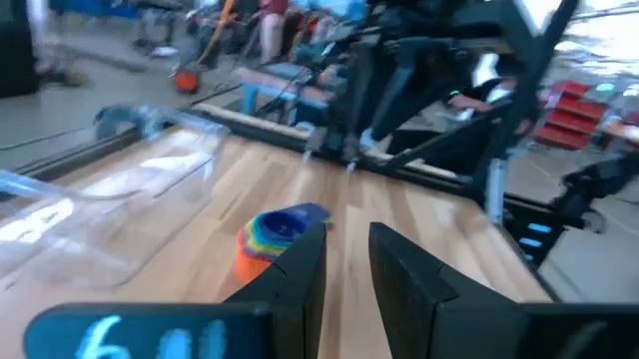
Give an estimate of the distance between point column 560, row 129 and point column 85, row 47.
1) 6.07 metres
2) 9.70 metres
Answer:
1
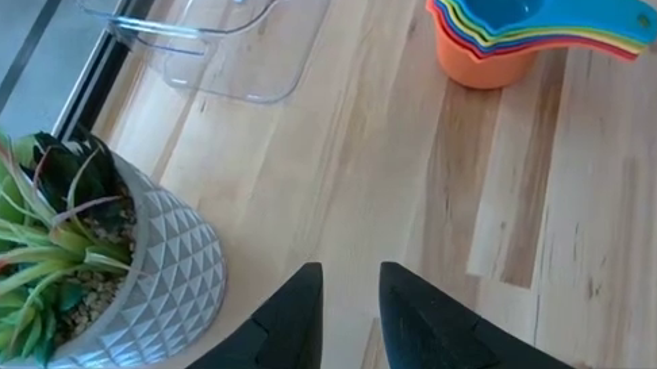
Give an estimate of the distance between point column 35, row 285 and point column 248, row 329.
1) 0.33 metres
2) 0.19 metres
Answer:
2
